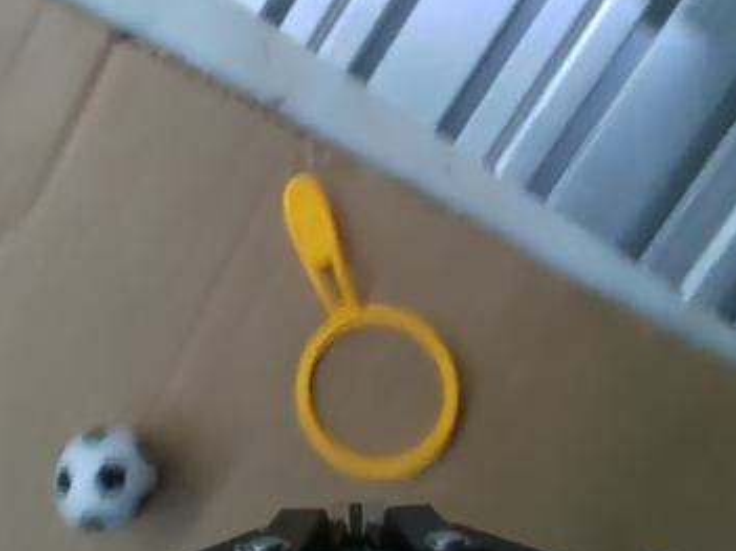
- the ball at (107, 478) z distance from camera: 33cm
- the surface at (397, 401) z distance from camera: 35cm
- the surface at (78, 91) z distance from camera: 36cm
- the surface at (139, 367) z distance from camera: 36cm
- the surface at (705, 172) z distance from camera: 34cm
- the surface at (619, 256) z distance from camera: 34cm
